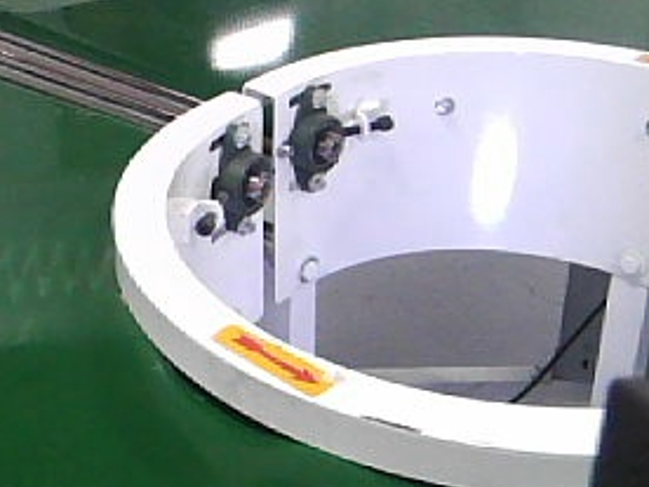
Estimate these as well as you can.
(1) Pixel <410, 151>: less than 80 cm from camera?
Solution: no
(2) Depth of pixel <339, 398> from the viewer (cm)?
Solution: 66.3 cm, roughly.
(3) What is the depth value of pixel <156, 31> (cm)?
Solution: About 130.5 cm from the camera.
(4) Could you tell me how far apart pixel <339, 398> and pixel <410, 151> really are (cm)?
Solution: My estimate is 54.5 cm.
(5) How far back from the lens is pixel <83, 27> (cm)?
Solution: 130.2 cm from the camera.
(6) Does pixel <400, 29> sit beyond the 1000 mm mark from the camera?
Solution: yes
